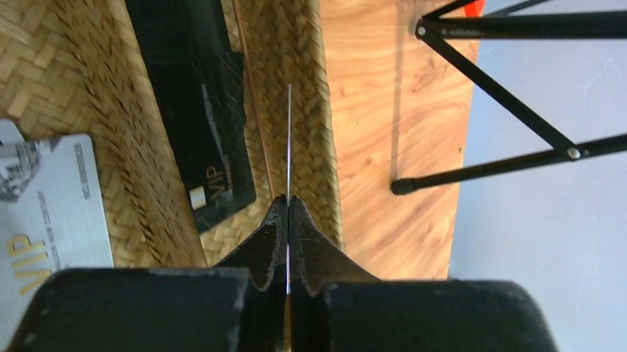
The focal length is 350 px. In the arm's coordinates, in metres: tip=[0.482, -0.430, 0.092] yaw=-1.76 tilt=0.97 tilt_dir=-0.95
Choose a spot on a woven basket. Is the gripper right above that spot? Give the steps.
Woven basket: pixel (46, 69)
Going straight down, the gripper lands at: (205, 174)
Gap right in the picture: about -0.068 m
Gap up in the picture: about 0.055 m
Picture right, in the arm's axes = (cos(yaw), sin(yaw)) = (cos(-1.76), sin(-1.76)) = (-0.188, -0.982)
Picture up, in the arm's axes = (-sin(yaw), cos(yaw)) = (0.982, -0.188)
Move = gap right * picture right + gap up * picture up = -0.068 * (-0.188, -0.982) + 0.055 * (0.982, -0.188) = (0.067, 0.056) m
Target = tip + move = (0.482, -0.430) + (0.067, 0.056) = (0.549, -0.374) m
Length of the move = sqrt(0.067^2 + 0.056^2) = 0.087 m
Lined up (within 0.02 m)? 0.087 >= 0.02, so no
